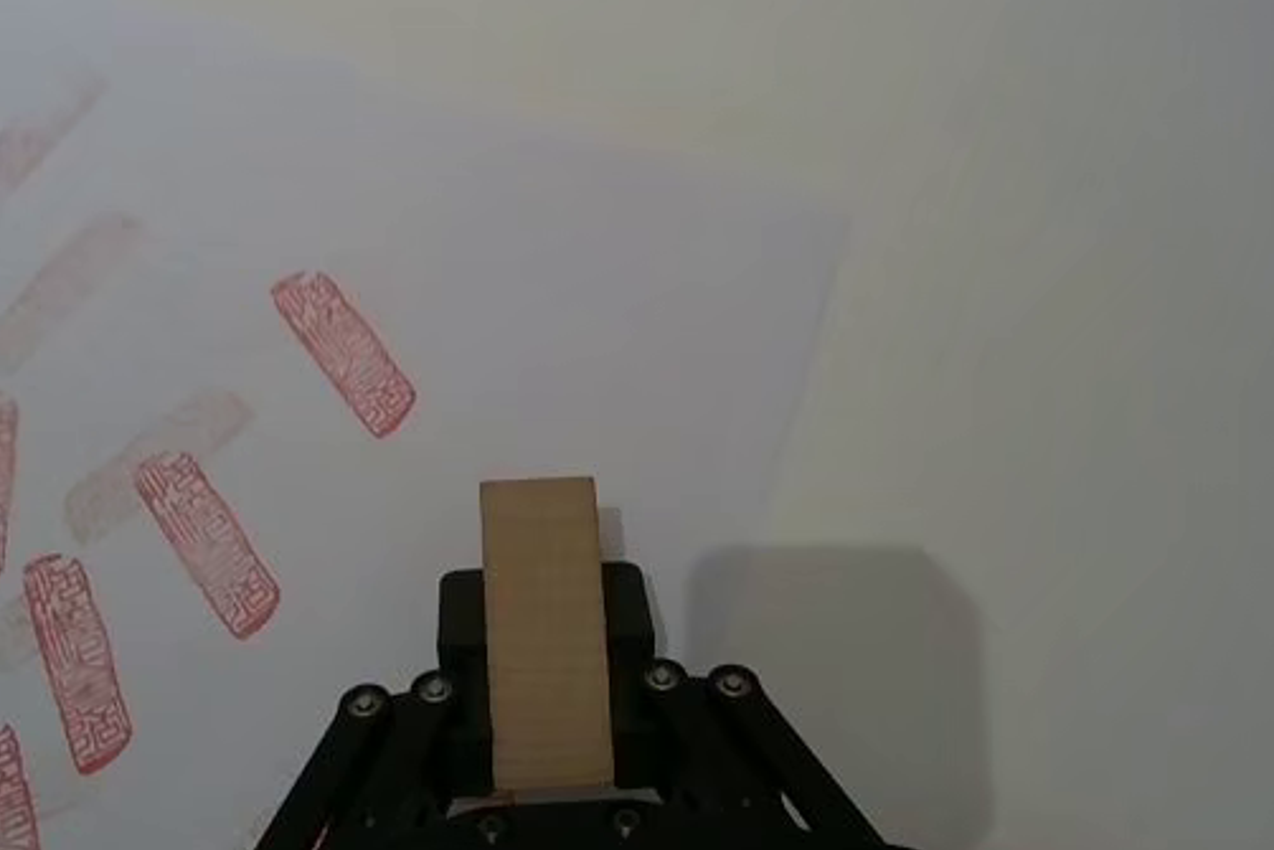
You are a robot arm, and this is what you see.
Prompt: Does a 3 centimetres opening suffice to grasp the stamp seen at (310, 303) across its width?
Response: Yes.

